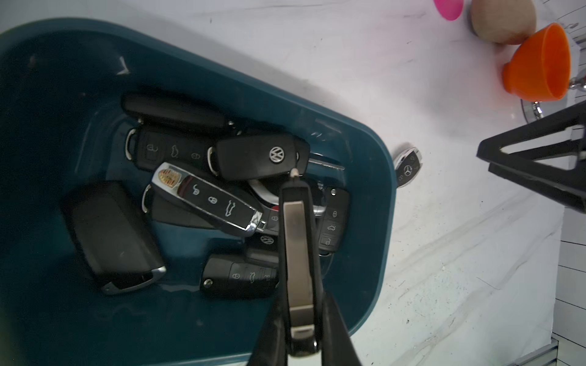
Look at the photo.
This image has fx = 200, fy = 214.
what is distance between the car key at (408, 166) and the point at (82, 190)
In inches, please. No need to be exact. That's roughly 12 inches.
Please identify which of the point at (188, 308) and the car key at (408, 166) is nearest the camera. The point at (188, 308) is the nearer one.
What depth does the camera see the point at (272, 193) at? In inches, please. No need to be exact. Depth: 6 inches.
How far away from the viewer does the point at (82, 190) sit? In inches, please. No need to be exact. That's 5 inches.
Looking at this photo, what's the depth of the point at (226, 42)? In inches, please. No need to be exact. Somewhere near 7 inches.
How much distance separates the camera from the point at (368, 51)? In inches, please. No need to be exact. It's roughly 10 inches from the lens.
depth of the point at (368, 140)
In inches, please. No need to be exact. Its depth is about 7 inches.
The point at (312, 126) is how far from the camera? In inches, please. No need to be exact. Maybe 7 inches.
